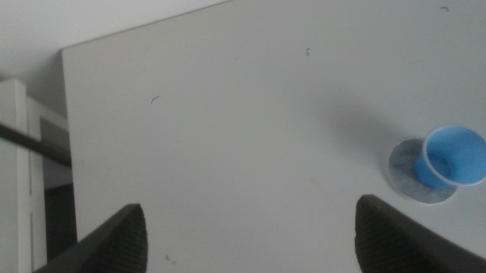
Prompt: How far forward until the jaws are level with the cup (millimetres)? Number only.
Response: 283

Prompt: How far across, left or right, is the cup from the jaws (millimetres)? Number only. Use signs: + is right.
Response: 251

